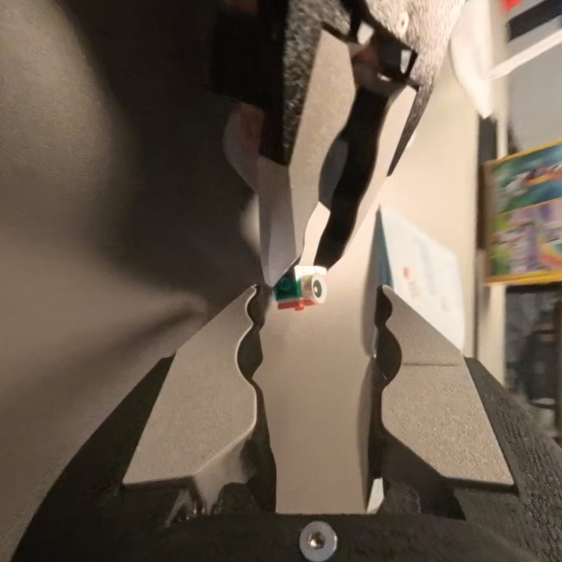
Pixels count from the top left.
Assess if the spot at pixel x=418, y=256 is at a larger distance from the camera than the spot at pixel x=489, y=235.
[a] No
[b] Yes
Answer: a
Assess if the spot at pixel x=349, y=501 is at a larger distance from the camera than the spot at pixel x=260, y=280.
[a] No
[b] Yes
Answer: b
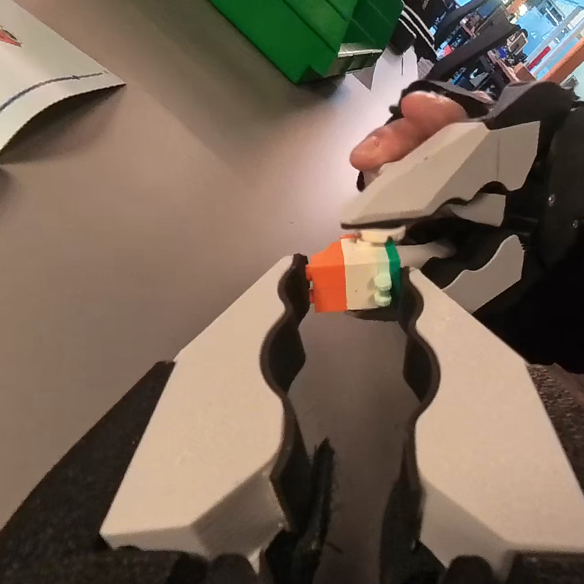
Assess if the spot at pixel x=309, y=246 is at a larger distance from the camera than the spot at pixel x=342, y=568.
[a] Yes
[b] No
Answer: a
Assess if the spot at pixel x=282, y=364 is at a larger distance from the camera than the spot at pixel x=471, y=240.
[a] No
[b] Yes
Answer: a
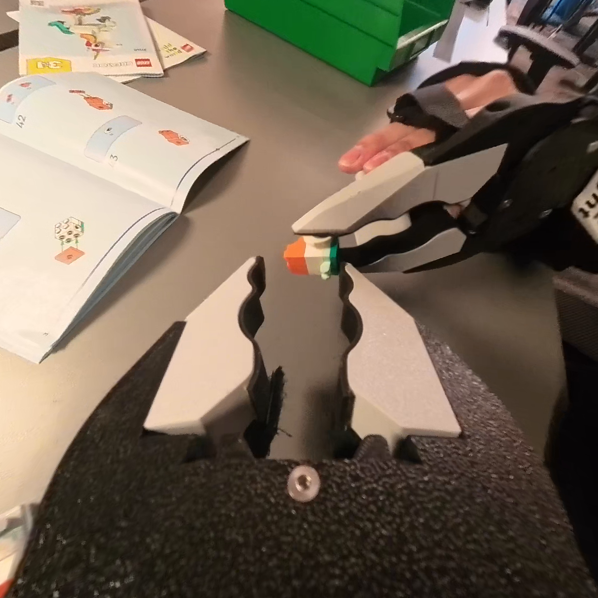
Assess if the spot at pixel x=549, y=320 is at a larger distance from the camera than the spot at pixel x=396, y=319.
[a] Yes
[b] No
Answer: a
Assess if the spot at pixel x=490, y=298 is at a larger distance from the camera than the spot at pixel x=348, y=181.
[a] Yes
[b] No
Answer: b
